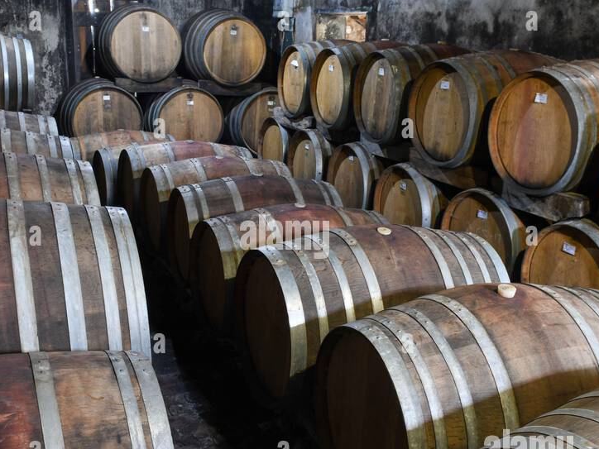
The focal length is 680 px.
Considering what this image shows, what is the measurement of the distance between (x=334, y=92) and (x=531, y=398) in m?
5.13

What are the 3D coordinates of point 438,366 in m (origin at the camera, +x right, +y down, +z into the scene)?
(0.54, 0.55, 2.61)

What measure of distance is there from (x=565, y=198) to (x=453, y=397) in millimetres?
2378

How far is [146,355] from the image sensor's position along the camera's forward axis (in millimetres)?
2677

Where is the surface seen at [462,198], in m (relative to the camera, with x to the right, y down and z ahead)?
(1.32, -0.21, 5.54)

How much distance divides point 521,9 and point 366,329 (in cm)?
499

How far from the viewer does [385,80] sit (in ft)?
20.7

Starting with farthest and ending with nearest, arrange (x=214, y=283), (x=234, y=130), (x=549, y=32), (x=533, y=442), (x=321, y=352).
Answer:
(x=234, y=130) > (x=549, y=32) > (x=214, y=283) > (x=321, y=352) > (x=533, y=442)

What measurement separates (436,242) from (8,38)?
625 cm

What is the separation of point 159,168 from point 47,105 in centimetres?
623

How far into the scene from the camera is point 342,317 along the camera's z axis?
3.45 m

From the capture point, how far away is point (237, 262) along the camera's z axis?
4322 millimetres

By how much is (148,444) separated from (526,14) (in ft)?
19.3

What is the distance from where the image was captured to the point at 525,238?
16.7 ft

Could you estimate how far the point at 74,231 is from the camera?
3054 millimetres

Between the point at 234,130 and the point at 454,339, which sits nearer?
the point at 454,339

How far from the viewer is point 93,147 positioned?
7419 millimetres

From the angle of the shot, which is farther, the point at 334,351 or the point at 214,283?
the point at 214,283

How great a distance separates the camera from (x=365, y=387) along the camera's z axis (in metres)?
2.81

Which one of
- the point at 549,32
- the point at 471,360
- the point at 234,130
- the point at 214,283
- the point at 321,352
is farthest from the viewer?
the point at 234,130

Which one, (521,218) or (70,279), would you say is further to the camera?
(521,218)

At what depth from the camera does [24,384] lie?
216 cm

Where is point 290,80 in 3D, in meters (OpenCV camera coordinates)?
(-0.11, -1.72, 8.31)
